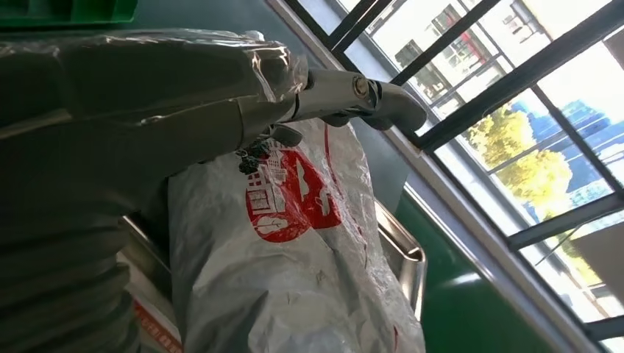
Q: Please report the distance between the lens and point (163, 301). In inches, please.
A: 6.3 in
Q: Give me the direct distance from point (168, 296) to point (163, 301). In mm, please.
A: 3 mm
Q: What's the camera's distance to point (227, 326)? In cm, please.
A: 12.5 cm
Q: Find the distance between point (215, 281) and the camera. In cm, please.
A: 13.3 cm
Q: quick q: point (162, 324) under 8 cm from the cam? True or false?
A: false
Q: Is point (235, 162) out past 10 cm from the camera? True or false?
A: true
